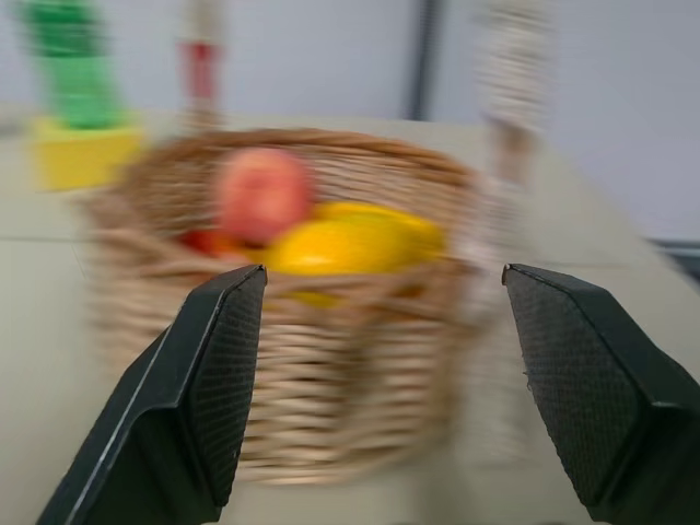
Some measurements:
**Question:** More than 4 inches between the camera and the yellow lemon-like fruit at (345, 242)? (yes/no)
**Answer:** Yes.

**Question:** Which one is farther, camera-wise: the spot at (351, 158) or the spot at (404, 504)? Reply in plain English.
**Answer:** The spot at (351, 158).

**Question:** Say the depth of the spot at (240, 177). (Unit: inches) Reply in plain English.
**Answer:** Estimated at 9.9 inches.

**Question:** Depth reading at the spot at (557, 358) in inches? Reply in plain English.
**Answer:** The camera is 3.0 inches from the spot at (557, 358).

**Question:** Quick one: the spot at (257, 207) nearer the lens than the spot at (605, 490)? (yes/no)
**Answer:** No.

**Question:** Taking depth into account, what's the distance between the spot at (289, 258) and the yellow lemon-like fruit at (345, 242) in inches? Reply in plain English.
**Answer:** The distance is about 1.0 inches.

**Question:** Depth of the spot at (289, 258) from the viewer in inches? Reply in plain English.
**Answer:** It's roughly 7.6 inches from the lens.

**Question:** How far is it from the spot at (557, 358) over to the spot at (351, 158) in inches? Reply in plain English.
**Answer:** About 10.0 inches.

